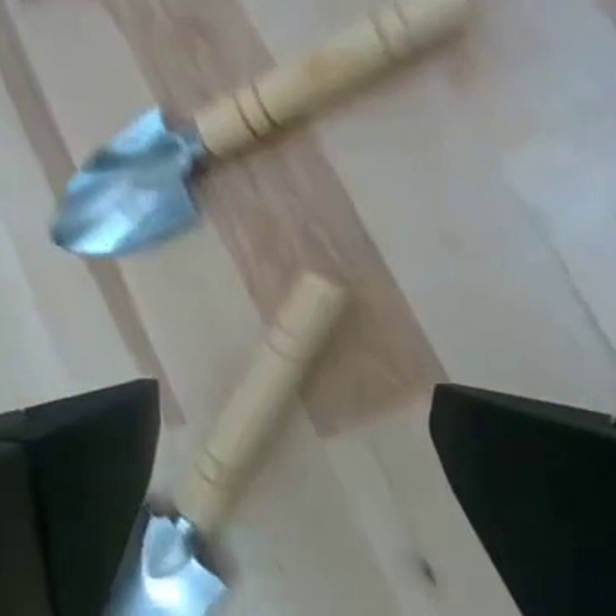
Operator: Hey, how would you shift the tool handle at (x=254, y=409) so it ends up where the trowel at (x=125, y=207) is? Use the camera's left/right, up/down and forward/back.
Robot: Left 47 mm, up 71 mm, forward 18 mm.
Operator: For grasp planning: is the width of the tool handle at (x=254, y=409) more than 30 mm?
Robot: No.
